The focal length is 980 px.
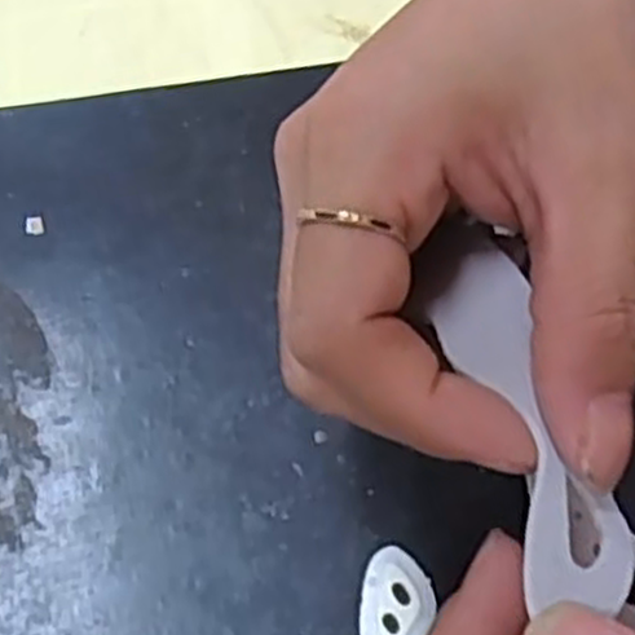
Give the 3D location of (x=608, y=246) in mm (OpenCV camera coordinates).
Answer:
(51, -13, 178)

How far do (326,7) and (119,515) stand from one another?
0.197 meters

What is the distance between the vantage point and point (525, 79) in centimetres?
17.8

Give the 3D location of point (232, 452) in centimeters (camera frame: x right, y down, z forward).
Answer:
(-2.2, 3.4, 25.7)

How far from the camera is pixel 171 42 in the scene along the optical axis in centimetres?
34.1

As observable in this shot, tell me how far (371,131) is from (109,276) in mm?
128

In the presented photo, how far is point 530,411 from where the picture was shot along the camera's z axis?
17.7 centimetres

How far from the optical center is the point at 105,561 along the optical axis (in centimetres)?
24.4

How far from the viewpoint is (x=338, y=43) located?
34.2cm

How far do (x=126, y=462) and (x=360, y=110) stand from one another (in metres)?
0.126

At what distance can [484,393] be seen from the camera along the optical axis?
0.174 meters

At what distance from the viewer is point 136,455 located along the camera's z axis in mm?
254

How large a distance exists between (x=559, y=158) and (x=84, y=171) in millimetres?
157

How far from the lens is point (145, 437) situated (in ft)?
0.844

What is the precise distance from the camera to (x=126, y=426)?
25.8 cm

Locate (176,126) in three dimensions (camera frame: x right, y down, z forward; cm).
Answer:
(-4.4, -5.9, 29.5)
